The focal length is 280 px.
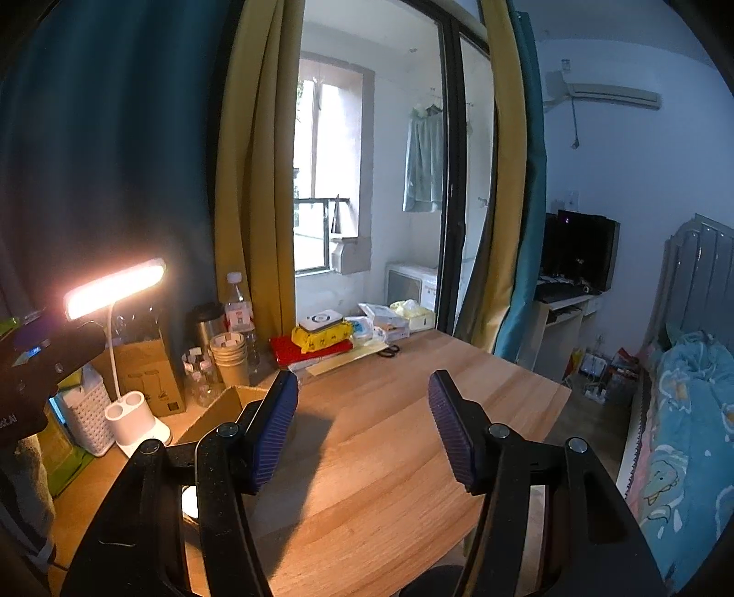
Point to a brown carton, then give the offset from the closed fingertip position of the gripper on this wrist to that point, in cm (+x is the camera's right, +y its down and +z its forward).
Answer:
(147, 377), offset (-38.8, 10.0, 25.7)

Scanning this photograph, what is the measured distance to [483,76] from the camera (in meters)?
1.199

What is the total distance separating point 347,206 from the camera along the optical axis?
234.4 cm

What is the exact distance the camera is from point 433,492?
317 mm

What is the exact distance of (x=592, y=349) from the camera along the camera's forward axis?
1563mm

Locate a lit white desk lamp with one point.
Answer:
(114, 290)

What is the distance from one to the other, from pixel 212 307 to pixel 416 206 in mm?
1751

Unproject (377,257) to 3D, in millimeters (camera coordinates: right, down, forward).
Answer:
(141, -403, 2648)

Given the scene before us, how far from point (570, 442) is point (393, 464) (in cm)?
37.0

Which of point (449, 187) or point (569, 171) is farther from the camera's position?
point (569, 171)

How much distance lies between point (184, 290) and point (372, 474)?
485 millimetres

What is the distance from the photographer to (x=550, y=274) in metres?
1.524

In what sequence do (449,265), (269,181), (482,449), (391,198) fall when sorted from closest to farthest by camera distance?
1. (482,449)
2. (269,181)
3. (449,265)
4. (391,198)

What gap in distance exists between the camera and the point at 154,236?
42.3 cm

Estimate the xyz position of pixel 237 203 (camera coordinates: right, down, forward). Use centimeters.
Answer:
(-25.1, -19.6, 50.7)

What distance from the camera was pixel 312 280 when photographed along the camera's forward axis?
2.365 meters

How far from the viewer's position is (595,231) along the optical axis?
1259mm

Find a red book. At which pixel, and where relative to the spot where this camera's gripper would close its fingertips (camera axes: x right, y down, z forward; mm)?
(288, 353), offset (-167, 81, 486)

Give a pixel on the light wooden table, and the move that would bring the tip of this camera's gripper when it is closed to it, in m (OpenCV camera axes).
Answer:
(390, 459), offset (0.041, 0.205, 0.253)

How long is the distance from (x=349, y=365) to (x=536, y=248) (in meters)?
0.870

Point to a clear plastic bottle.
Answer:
(239,312)
